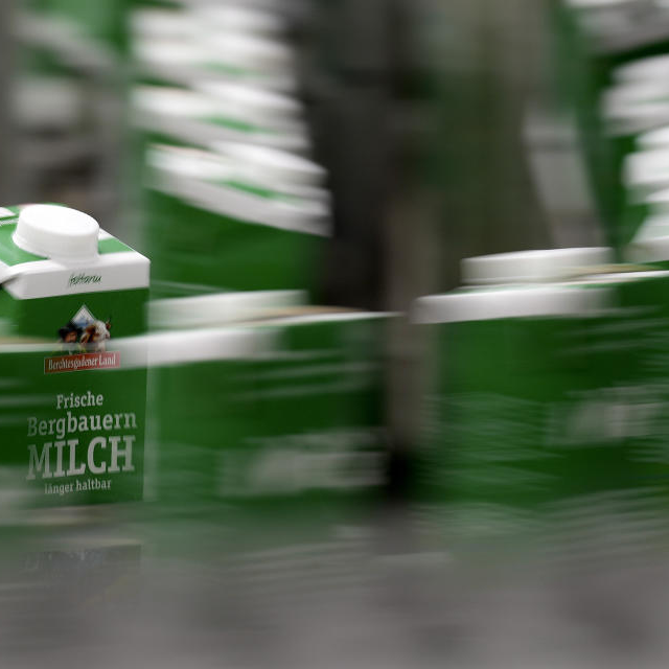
Prompt: How long would the white plastic screw cap at (532, 264) be if I held it up to a ruler? Measure in metres.
Response: ~0.038 meters

